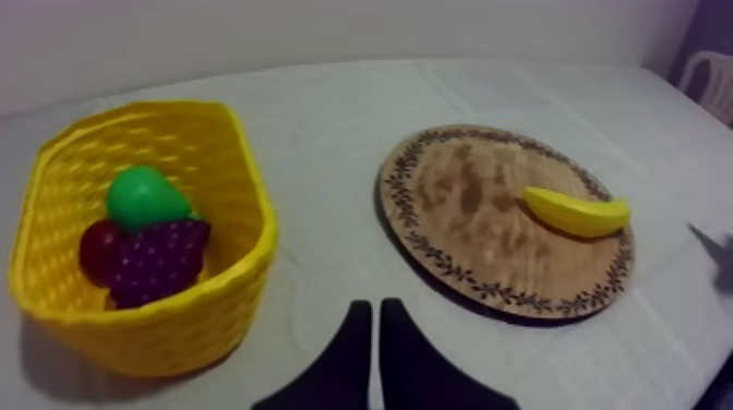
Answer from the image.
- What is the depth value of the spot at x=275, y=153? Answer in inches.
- 18.5 in.
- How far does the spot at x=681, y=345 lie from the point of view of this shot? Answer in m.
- 0.308 m.
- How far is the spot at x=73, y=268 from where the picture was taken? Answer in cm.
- 27.7 cm.
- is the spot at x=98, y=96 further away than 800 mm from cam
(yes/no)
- No.
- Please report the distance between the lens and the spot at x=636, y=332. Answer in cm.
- 32.0 cm.
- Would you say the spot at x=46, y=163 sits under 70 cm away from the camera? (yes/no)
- Yes.
